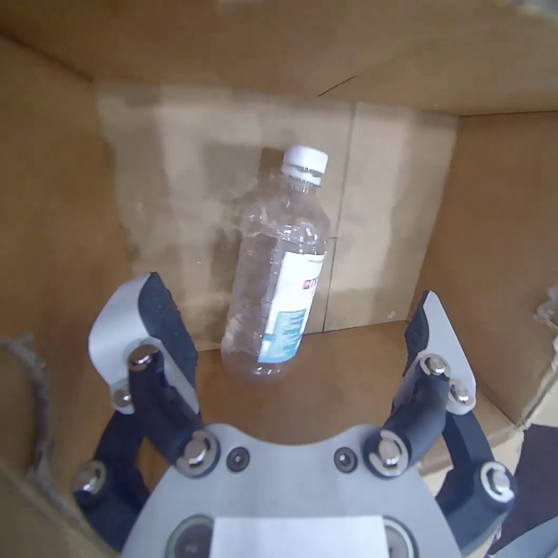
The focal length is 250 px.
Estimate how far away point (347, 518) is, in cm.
4.6
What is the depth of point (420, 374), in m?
0.079
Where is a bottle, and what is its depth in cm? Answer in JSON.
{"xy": [282, 232], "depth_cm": 16.2}
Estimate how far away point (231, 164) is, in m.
0.192
